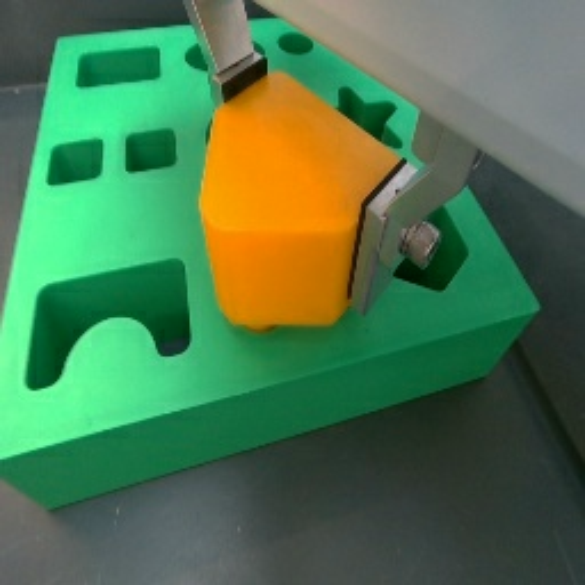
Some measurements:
So how far away from us is pixel (476, 508) in this picture?
Options: 44 mm | 167 mm | 85 mm
Answer: 167 mm
Seen from the camera, which is farther off, pixel (401, 506) or pixel (156, 55)?
Options: pixel (401, 506) | pixel (156, 55)
Answer: pixel (156, 55)
Distance between pixel (69, 449) and pixel (145, 252) please
Options: 29 mm | 105 mm | 68 mm | 45 mm
Answer: 68 mm
